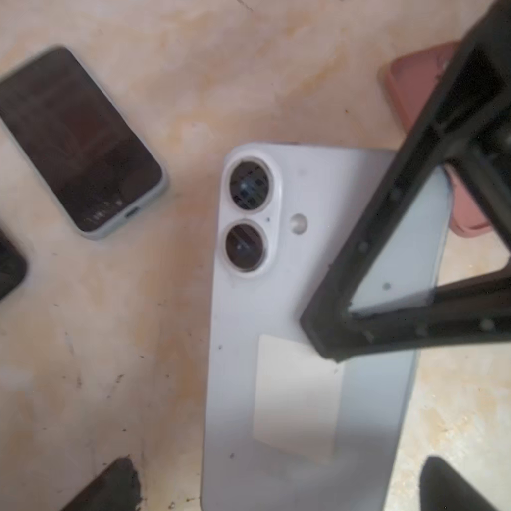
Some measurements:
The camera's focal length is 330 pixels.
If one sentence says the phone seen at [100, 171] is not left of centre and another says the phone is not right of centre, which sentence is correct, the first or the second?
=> The second
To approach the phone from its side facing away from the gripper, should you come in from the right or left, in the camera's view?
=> Left
